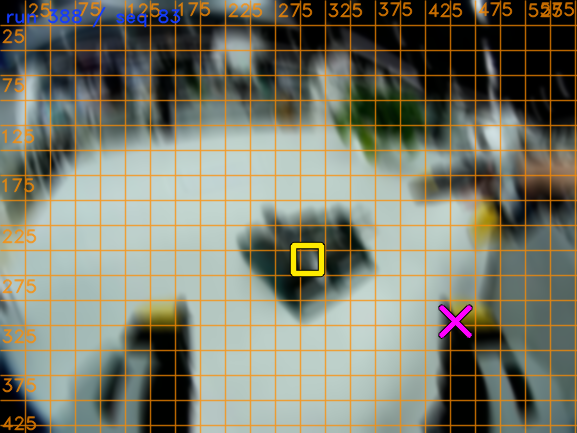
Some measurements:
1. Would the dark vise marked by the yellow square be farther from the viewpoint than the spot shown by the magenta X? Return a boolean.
True
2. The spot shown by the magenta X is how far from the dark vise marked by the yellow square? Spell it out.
Eighteen centimetres
